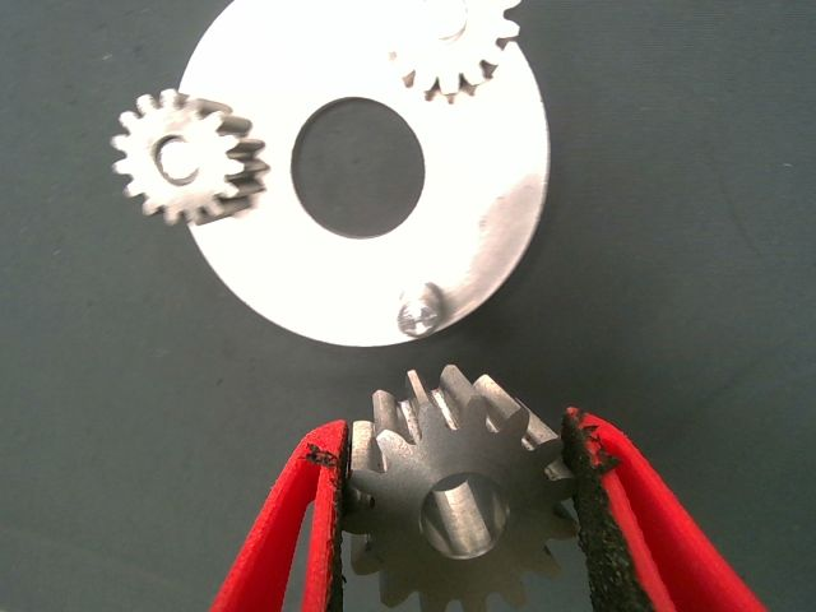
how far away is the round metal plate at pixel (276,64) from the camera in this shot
6.6 inches

